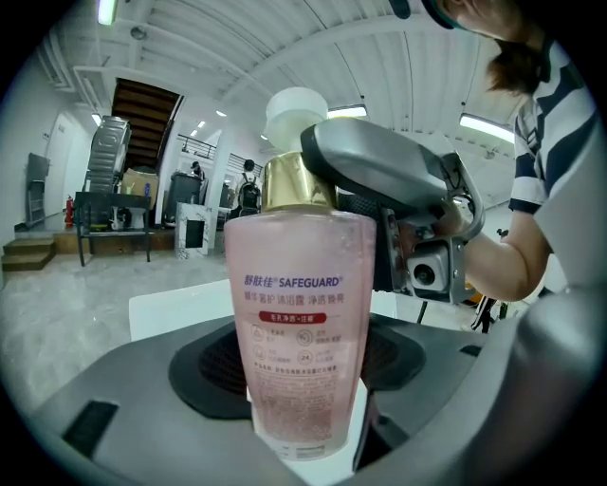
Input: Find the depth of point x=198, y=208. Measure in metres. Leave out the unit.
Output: 1.75
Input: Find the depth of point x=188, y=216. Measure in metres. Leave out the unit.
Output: 1.65
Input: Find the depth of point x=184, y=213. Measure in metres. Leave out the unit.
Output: 1.60
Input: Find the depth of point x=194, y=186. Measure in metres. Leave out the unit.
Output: 2.14
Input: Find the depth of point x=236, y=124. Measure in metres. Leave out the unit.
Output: 2.08
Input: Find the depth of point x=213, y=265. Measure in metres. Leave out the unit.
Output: 1.89
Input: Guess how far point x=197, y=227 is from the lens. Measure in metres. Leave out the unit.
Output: 1.82
